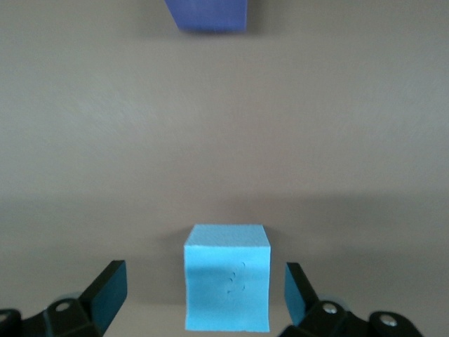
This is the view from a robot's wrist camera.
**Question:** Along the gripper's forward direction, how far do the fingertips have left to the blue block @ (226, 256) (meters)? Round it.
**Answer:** Approx. 0.02 m.

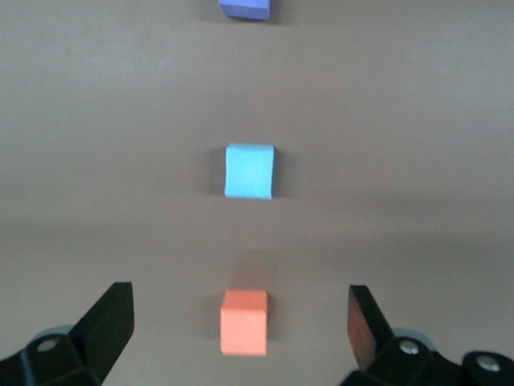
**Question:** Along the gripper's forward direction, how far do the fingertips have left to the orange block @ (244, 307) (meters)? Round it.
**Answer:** Approx. 0.33 m.

